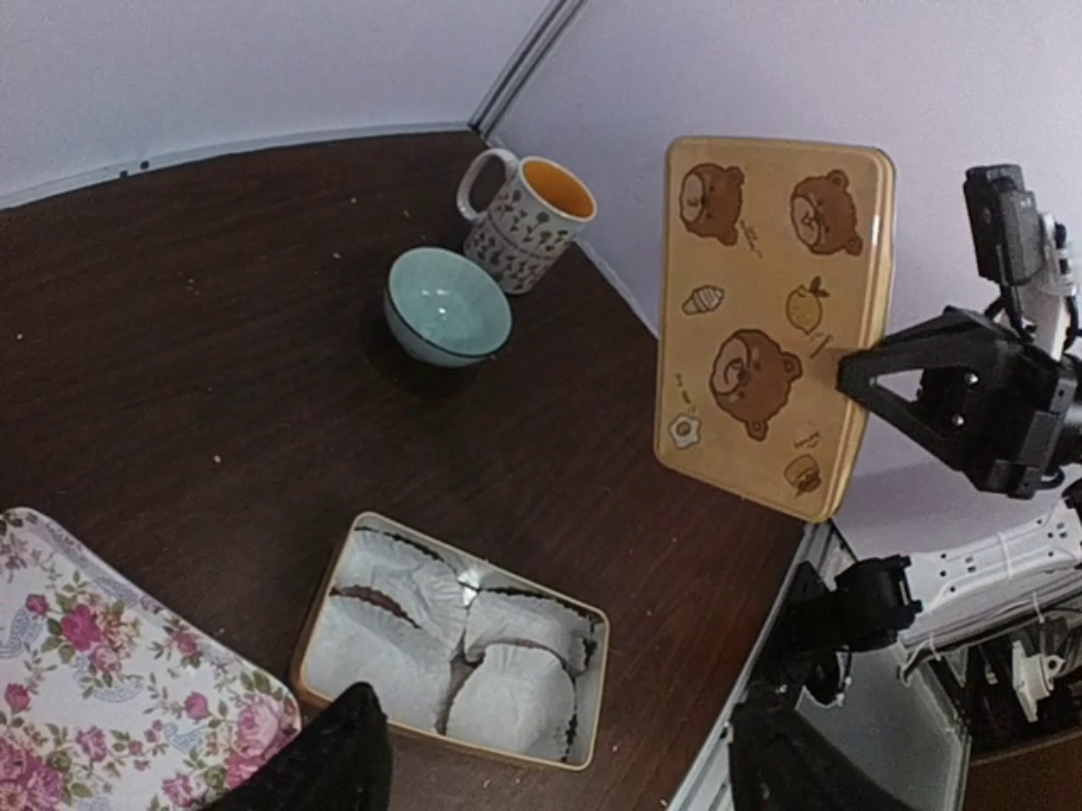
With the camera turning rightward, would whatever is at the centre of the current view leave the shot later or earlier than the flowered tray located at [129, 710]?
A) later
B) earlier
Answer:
A
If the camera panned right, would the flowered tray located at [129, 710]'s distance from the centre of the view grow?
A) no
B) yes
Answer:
B
